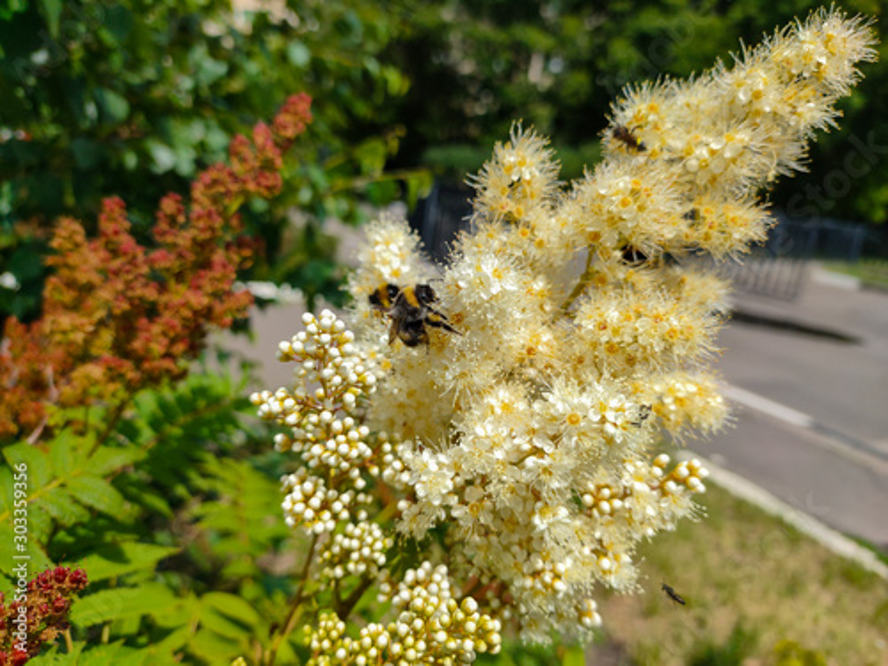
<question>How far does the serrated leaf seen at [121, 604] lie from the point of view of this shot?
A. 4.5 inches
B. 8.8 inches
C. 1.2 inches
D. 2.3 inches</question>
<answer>B</answer>
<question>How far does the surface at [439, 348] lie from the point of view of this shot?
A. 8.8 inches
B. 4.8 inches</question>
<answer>A</answer>
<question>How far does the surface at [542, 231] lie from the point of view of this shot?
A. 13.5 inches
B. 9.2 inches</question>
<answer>B</answer>
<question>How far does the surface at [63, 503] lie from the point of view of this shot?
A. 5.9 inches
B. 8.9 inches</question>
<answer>B</answer>
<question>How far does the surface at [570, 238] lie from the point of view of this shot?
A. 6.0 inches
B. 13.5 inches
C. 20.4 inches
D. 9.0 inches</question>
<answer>D</answer>
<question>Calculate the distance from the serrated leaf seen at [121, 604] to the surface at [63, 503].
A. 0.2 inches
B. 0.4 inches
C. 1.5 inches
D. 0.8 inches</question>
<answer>C</answer>
